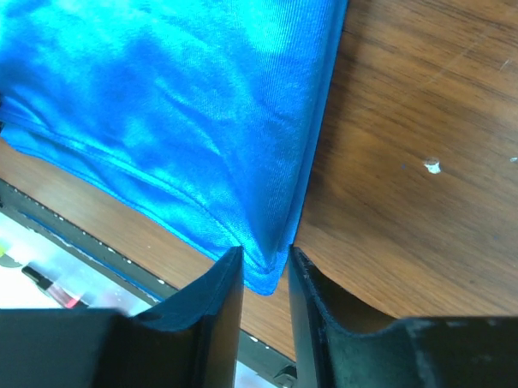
**What is the forward (approach-axis) distance from the jaw tips to the bright blue satin cloth napkin at pixel column 181, row 106? Answer in a sentence.**
Looking down the gripper's axis, the fingertips are behind the bright blue satin cloth napkin at pixel column 181, row 106 by 3.6cm.

**Where does the bright blue satin cloth napkin at pixel column 181, row 106 sit laterally compared with the fingertips? Answer in a sentence.**
The left-right offset of the bright blue satin cloth napkin at pixel column 181, row 106 with respect to the end effector is 3.3cm left.

